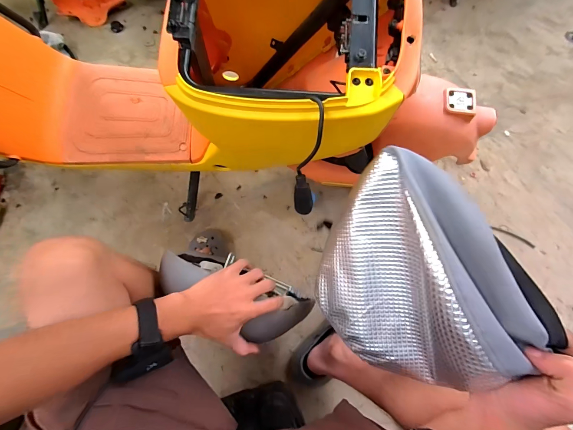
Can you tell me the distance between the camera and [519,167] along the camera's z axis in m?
0.985

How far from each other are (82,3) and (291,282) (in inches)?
57.38

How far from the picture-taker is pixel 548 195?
3.116 feet

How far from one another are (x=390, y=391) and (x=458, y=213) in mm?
343

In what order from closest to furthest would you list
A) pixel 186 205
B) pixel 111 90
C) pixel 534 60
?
pixel 111 90 → pixel 186 205 → pixel 534 60

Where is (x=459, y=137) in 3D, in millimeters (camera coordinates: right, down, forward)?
(352, -160, 609)

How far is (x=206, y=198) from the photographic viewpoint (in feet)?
2.883

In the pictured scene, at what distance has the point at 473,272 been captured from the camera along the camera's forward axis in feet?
0.982

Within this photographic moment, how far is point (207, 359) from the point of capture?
71.8 centimetres

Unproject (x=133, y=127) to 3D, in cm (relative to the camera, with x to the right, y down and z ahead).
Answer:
(-37.8, -21.6, 68.1)

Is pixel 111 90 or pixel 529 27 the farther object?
pixel 529 27

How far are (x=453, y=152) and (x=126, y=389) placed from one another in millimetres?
721

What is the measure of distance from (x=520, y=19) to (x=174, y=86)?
63.51 inches

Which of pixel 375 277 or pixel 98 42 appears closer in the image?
pixel 375 277

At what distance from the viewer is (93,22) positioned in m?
1.181

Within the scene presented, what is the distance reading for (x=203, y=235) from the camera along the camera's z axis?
2.546 ft

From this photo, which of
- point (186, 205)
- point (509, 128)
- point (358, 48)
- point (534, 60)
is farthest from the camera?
point (534, 60)

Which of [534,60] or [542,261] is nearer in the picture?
[542,261]

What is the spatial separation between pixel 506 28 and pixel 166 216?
157.6 cm

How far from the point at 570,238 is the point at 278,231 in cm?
84.3

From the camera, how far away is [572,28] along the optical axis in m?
1.273

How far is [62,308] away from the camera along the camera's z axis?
1.196 feet

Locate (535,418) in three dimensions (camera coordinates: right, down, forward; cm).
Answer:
(21.1, 17.2, 26.9)
